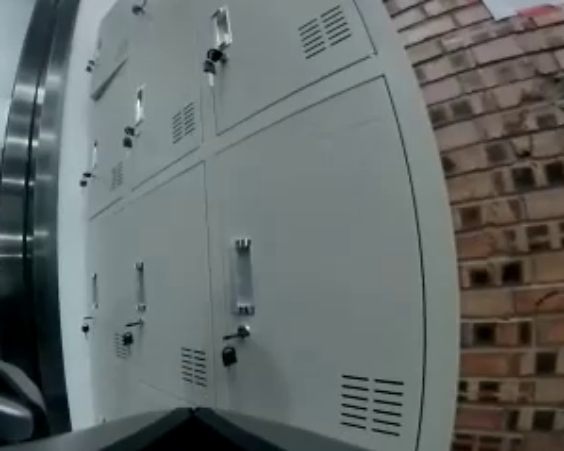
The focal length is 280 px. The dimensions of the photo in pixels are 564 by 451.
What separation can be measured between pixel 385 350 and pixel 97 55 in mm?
1249

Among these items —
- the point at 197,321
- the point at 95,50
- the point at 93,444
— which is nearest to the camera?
the point at 93,444

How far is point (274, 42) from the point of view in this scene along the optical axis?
1.349ft

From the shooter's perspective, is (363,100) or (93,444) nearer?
(93,444)

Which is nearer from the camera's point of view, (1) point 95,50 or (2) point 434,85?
(2) point 434,85

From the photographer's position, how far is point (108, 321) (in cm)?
61.1

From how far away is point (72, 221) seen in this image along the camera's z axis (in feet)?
2.42

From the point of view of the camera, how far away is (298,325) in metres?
0.33

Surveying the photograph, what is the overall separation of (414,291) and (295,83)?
0.29m

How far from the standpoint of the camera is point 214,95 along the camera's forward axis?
0.48 m

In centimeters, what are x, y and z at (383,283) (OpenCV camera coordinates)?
(10.4, 5.6, 28.9)

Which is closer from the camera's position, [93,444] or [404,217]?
[93,444]

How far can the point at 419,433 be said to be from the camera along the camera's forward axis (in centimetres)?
24.0

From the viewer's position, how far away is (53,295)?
2.067ft

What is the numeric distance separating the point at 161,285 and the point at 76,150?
670mm

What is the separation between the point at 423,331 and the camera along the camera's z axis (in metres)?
0.26

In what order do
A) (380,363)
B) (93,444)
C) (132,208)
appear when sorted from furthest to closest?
(132,208) → (380,363) → (93,444)

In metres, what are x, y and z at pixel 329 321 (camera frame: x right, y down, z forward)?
(0.056, 0.105, 0.314)

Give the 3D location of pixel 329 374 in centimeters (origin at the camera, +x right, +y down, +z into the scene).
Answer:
(6.0, 16.5, 30.2)

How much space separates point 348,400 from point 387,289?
0.423ft

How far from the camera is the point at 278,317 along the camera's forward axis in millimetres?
350

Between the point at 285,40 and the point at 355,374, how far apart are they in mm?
443

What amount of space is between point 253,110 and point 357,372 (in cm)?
37.0
